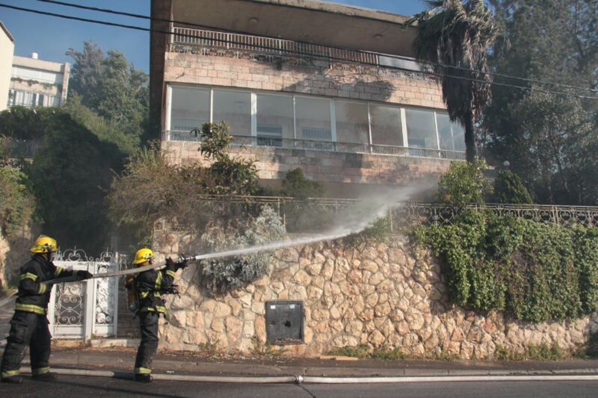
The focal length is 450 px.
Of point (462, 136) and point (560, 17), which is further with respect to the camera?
point (560, 17)

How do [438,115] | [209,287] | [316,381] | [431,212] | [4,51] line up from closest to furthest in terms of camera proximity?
[316,381] < [209,287] < [431,212] < [438,115] < [4,51]

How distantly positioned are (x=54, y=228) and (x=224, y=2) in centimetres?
1093

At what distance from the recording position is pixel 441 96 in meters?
18.1

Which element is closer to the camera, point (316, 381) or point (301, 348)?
point (316, 381)

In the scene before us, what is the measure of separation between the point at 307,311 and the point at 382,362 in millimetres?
1867

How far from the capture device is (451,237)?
10789 millimetres

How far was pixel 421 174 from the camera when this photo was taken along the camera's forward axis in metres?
16.9

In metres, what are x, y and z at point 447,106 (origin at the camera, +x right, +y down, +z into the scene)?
(5.30, -3.28, 16.09)

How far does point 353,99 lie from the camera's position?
1714cm

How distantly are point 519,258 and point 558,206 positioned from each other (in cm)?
248

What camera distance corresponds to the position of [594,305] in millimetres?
11344

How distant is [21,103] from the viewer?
52.4m

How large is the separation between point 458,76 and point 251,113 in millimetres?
7292

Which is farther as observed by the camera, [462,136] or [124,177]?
[462,136]

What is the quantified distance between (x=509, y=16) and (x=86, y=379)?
27.6 m

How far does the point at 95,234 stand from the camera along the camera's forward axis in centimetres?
1902

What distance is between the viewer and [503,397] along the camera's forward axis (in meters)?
6.46

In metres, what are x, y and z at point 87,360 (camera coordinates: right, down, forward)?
(-3.56, 2.73, 7.61)

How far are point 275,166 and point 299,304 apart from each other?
6.68 metres

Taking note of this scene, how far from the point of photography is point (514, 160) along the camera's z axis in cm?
2016

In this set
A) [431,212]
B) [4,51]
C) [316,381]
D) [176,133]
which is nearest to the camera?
[316,381]

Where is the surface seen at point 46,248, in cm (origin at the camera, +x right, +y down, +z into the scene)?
(-348, 68, 624)
